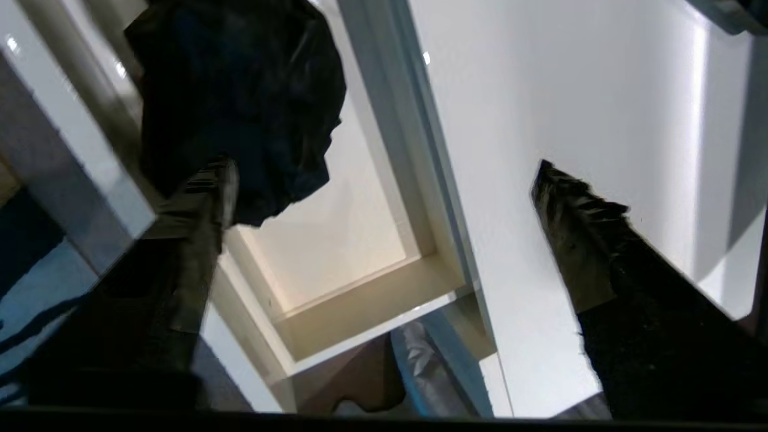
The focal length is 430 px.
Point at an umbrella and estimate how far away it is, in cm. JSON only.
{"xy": [240, 82], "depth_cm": 25.9}
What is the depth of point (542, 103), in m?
0.283
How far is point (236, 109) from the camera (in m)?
0.267
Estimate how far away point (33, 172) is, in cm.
60.3
